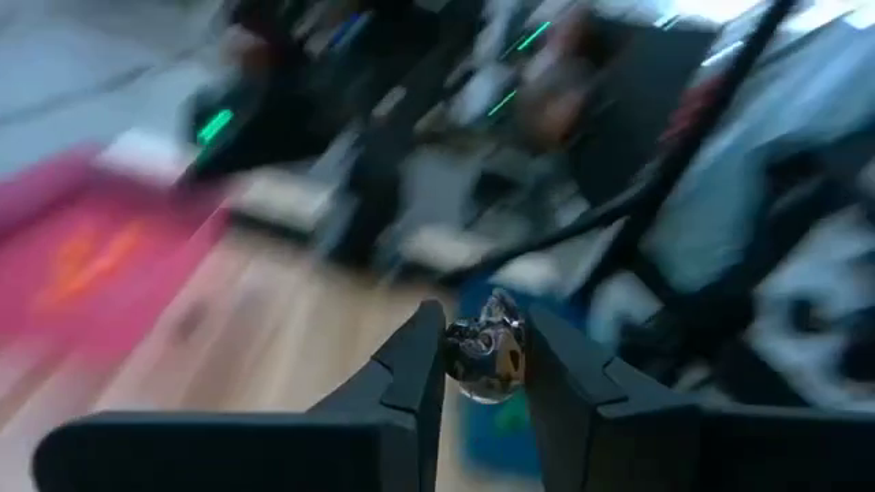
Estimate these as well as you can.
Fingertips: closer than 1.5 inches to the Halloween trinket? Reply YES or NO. YES
